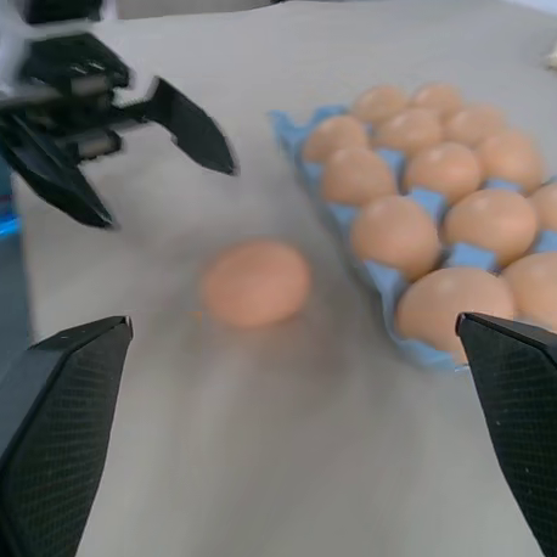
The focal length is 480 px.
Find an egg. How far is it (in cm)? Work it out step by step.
Pixel: (257, 281)
Endpoints: (200, 294), (310, 274)
Apparent size = √((310 − 200)² + (294 − 274)²) = 112 px
Actual size ≈ 5.1 cm
Depth = focal length × actual size ÷ apparent size = 480 × 5.1 ÷ 112 = 21.9 cm
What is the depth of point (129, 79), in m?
0.252
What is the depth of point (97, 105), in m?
0.249
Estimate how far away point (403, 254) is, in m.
0.217
